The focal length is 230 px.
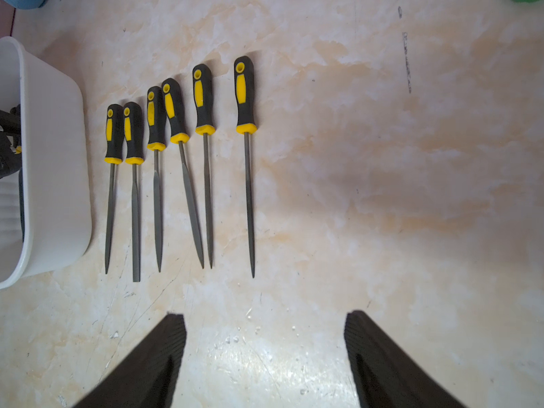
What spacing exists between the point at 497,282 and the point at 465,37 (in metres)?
0.15

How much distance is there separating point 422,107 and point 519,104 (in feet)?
0.17

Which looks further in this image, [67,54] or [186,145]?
[67,54]

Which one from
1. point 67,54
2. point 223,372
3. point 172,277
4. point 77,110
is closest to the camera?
point 223,372

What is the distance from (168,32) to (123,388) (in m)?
0.30

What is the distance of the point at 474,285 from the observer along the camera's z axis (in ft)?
0.49

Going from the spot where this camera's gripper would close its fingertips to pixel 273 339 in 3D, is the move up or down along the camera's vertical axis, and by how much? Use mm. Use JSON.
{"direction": "down", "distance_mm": 53}

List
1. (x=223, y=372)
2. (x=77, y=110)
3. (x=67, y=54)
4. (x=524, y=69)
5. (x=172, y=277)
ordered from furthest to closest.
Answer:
(x=67, y=54), (x=77, y=110), (x=172, y=277), (x=223, y=372), (x=524, y=69)

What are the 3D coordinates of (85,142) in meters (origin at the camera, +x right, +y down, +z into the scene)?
(-0.231, -0.071, 0.270)

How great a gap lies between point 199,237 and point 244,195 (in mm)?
57

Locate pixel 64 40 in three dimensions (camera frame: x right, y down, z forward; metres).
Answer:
(-0.293, -0.214, 0.303)

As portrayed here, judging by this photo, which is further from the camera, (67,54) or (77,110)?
(67,54)

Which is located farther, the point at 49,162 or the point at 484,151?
the point at 49,162

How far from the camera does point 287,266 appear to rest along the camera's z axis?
0.19 meters

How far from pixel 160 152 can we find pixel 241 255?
0.14m

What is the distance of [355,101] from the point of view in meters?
0.18

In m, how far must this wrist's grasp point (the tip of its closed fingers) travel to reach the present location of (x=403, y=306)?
0.11

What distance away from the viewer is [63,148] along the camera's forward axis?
0.24m

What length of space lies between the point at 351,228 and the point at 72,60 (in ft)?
1.32

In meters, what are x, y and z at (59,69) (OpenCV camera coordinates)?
(-0.298, -0.176, 0.302)

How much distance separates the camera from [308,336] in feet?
0.58

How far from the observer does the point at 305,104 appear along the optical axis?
0.621 ft

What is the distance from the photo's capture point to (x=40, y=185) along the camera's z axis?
0.21 metres

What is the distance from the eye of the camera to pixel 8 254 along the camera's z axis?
0.886ft

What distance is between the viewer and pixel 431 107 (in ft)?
0.53

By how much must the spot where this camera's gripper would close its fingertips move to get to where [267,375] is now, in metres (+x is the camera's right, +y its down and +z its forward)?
(-0.001, 0.080, 0.091)

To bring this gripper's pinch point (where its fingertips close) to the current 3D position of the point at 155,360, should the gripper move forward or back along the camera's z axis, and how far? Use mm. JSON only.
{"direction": "back", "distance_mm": 24}
